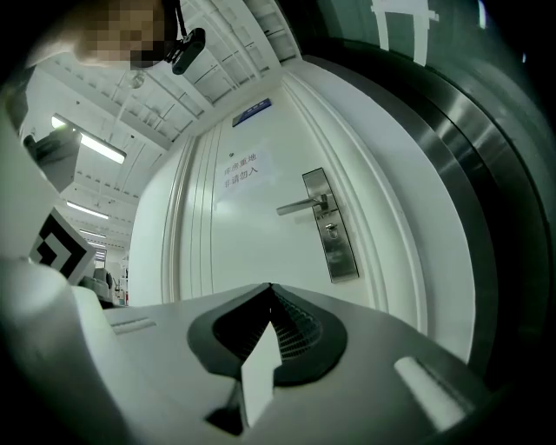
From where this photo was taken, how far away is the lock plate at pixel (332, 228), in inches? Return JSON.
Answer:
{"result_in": 13.1}
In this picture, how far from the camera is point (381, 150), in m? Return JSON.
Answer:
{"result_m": 0.296}
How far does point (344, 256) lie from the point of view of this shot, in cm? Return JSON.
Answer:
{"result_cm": 30.4}
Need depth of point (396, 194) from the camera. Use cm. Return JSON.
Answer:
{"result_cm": 25.6}
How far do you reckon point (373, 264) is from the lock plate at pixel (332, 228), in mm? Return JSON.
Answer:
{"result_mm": 137}
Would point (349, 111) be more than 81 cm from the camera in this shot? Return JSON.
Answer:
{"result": false}
